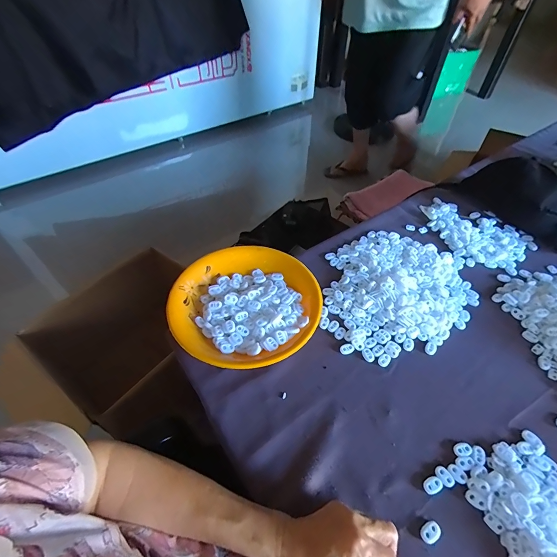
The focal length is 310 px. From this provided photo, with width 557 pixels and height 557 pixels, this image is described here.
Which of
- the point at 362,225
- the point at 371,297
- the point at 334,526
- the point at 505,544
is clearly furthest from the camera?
the point at 362,225

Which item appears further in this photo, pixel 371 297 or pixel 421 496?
pixel 371 297

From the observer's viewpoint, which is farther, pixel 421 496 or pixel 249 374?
pixel 249 374

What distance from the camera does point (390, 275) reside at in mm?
575

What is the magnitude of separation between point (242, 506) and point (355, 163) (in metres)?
1.936

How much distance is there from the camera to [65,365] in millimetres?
1075

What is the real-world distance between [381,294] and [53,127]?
8.720ft

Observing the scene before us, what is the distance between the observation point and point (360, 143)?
5.976 ft

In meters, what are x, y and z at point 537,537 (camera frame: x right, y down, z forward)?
(0.271, 0.271, 0.325)

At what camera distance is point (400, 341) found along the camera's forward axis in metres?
0.500

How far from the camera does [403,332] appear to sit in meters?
0.506

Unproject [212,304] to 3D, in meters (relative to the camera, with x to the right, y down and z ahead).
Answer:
(-0.111, 0.044, 0.517)

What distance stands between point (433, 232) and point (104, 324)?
3.421 feet

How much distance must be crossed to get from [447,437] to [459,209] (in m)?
0.555

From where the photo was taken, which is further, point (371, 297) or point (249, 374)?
point (371, 297)

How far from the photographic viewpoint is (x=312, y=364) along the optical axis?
18.59 inches

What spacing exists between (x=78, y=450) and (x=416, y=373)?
0.434 m

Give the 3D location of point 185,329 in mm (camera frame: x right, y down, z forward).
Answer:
(-143, 79, 478)

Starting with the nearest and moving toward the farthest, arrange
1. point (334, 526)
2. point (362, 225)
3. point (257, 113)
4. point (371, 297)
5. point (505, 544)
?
1. point (334, 526)
2. point (505, 544)
3. point (371, 297)
4. point (362, 225)
5. point (257, 113)

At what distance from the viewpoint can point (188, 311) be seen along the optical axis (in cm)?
51.6

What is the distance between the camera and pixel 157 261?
0.991 m

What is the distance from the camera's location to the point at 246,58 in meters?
2.145

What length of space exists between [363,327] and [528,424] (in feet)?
0.816
